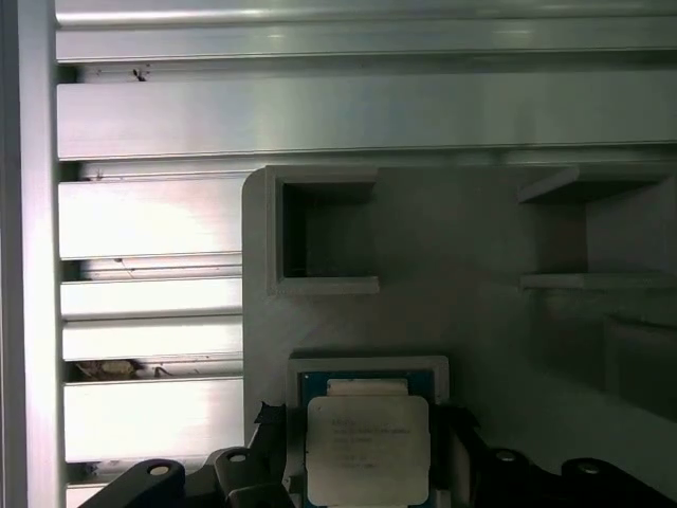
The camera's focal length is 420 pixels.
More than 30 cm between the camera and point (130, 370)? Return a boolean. false
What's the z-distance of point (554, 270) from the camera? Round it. roughly 16 cm
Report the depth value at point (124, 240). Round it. roughly 16 cm
